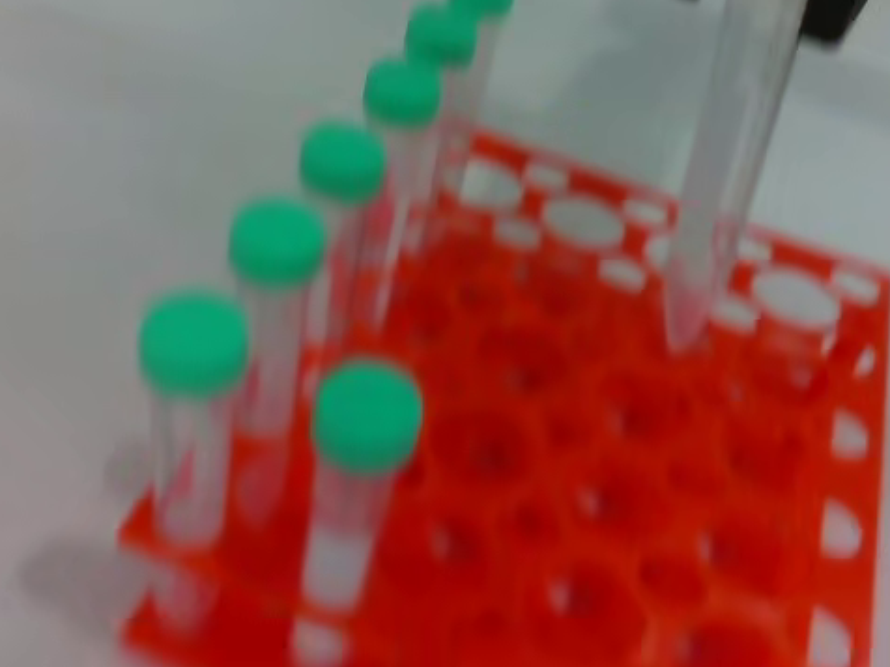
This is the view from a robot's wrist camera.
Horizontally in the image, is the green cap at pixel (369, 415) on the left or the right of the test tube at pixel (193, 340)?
right
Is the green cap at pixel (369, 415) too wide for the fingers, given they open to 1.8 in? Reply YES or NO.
NO.
